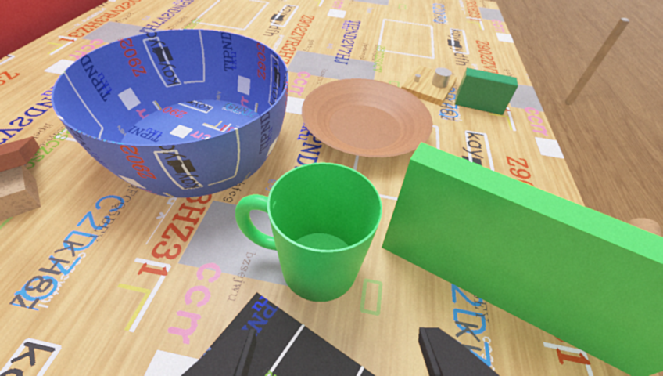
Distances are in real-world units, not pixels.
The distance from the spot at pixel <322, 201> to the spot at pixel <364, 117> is 17.6 cm.
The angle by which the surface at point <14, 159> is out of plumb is 26 deg.
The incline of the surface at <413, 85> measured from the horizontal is 3 deg.
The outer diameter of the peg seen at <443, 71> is 2.1 cm.
